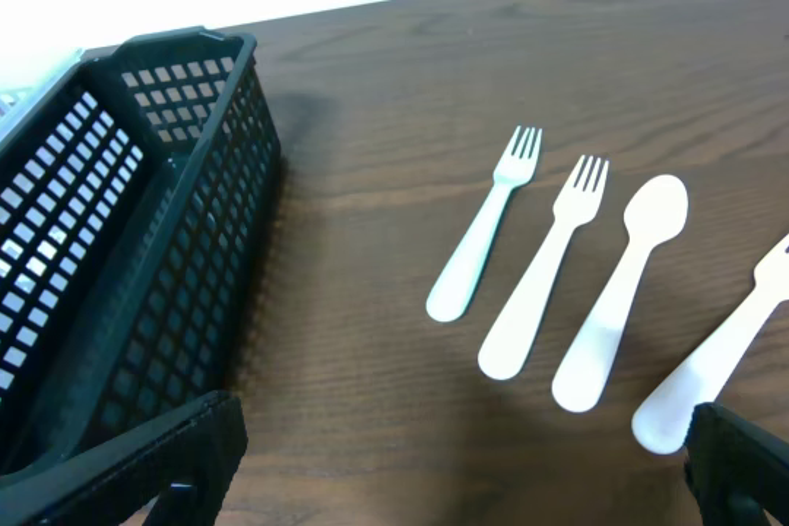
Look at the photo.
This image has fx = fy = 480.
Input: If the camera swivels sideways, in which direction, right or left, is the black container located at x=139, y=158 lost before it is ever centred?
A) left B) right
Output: B
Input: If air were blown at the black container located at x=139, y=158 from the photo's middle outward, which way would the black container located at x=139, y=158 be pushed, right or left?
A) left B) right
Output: A
